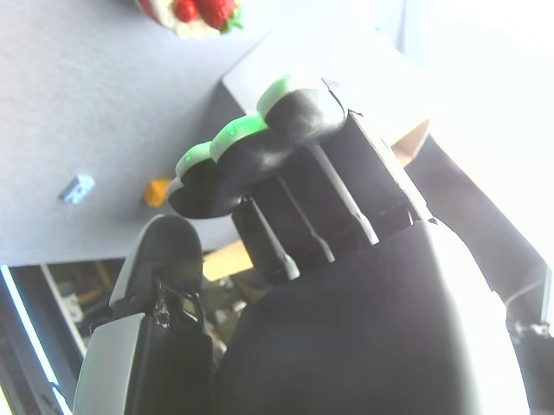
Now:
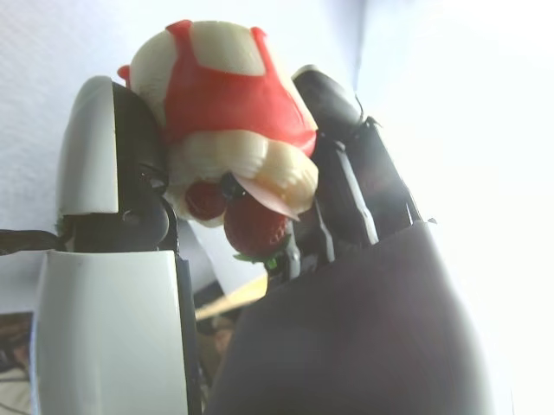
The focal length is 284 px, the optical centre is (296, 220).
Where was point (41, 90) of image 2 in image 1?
out of view
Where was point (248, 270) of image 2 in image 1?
hidden
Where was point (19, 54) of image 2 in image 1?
out of view
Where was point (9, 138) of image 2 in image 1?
[93, 50]
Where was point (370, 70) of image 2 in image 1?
out of view
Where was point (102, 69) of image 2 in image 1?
out of view
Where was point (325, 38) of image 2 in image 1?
out of view
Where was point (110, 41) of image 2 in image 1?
out of view
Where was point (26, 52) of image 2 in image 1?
out of view
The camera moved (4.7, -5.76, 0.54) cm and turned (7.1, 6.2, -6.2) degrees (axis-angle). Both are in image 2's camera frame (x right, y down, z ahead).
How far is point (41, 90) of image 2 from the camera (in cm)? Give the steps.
In image 1: out of view, so can't triangulate
Depth by eye ≈ 18.3 cm
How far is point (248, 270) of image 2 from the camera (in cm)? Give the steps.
In image 1: hidden, so can't triangulate
Depth by eye ≈ 26.3 cm
